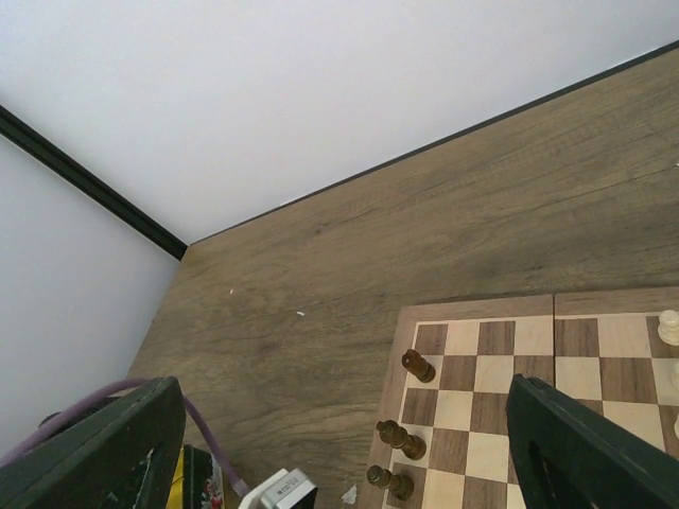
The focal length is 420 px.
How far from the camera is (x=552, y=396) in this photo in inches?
3.10

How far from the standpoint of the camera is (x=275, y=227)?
0.722 m

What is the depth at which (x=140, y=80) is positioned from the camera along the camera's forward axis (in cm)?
62.2

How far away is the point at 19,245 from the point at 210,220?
32.7cm

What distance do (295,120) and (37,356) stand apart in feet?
1.877

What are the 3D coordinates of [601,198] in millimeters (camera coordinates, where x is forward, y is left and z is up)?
(390, -251, 53)

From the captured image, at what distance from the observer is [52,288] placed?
2.362ft

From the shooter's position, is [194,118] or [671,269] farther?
[194,118]

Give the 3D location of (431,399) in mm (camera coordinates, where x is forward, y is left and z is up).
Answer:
(344, -78, -121)

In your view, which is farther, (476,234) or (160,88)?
(160,88)

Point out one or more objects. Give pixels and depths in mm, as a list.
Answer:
- board (498, 372): 325 mm

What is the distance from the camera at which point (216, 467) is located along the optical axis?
0.454 metres

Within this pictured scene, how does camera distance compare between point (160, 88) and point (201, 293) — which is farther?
point (201, 293)

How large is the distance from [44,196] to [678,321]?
0.906 meters

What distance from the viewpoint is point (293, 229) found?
0.684 m

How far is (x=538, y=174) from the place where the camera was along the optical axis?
0.452m

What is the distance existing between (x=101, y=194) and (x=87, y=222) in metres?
0.060

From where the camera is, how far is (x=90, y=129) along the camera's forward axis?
2.341 feet
